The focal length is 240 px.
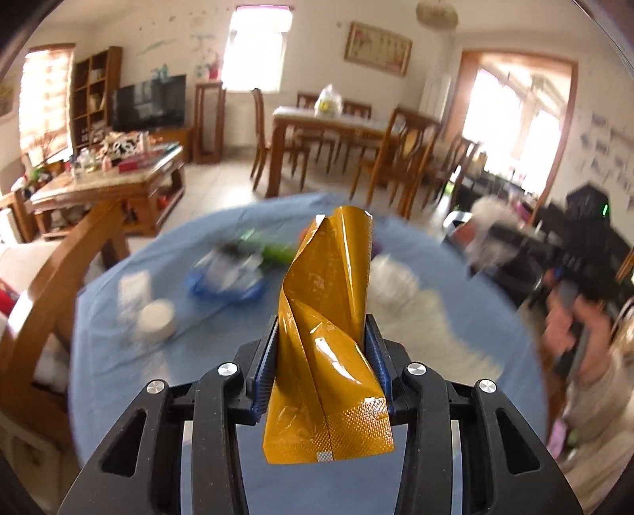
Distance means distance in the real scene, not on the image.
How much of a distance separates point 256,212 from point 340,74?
11.165ft

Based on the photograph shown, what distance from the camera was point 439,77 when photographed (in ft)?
7.709

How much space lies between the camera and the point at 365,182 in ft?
9.162

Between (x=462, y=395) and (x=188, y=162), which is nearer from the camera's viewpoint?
(x=462, y=395)

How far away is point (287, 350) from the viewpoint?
0.324 ft

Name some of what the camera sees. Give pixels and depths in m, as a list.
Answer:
- blue-clothed counter (167,369): 0.174 m

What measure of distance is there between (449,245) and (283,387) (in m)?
0.456

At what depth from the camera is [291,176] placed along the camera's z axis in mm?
2593

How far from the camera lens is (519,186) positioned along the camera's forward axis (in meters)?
2.755

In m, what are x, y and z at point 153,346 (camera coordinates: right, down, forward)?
(-0.157, 0.077, 0.186)

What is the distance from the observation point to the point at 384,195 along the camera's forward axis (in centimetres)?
259.8

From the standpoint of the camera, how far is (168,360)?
0.181 meters

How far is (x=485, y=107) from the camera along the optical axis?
280.0cm

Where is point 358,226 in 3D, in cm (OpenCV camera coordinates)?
(2.1, -2.1, 12.7)

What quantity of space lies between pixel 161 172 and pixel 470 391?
76.39 inches

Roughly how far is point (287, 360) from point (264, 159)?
2.310 meters

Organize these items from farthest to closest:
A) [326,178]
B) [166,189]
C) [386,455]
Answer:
[326,178], [166,189], [386,455]

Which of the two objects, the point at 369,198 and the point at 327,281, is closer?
the point at 327,281
